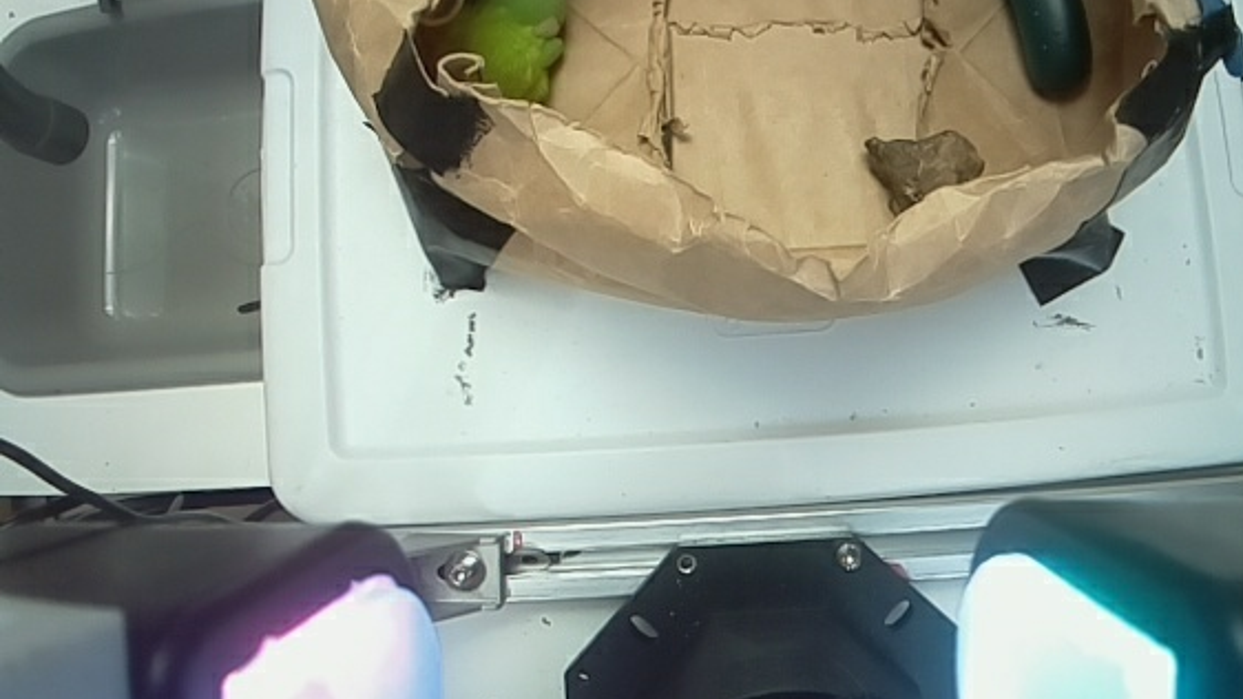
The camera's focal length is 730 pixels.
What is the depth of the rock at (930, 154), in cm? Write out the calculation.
Real size ≈ 3.4 cm
Edge pixels: (878, 178), (964, 139)
Size in pixels = sqrt((964 - 878)^2 + (178 - 139)^2) = 94 px
Depth = focal length * real size / size in pixels = 730 * 3.4 / 94 = 26.4 cm
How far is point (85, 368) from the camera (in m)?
0.343
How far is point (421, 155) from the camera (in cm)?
18.3
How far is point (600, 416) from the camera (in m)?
0.293
